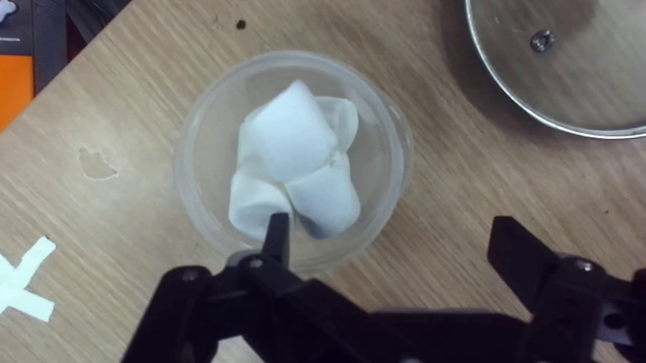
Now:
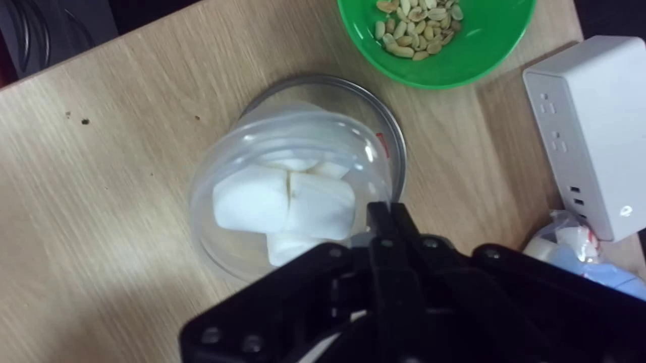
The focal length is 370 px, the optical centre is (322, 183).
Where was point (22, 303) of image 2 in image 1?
hidden
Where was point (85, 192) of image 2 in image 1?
hidden
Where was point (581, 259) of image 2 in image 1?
out of view
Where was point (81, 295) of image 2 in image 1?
hidden
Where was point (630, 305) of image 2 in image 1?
on the gripper
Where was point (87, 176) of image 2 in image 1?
hidden
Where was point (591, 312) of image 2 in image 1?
on the gripper
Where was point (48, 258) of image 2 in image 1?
hidden
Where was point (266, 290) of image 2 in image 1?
on the gripper
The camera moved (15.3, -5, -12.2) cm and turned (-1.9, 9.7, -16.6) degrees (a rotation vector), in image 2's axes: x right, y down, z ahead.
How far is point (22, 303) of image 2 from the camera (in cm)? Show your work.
In image 1: hidden, so can't triangulate
Depth ~ 33.3 cm
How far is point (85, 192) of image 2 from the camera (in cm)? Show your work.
In image 1: hidden, so can't triangulate
Depth ~ 32.2 cm
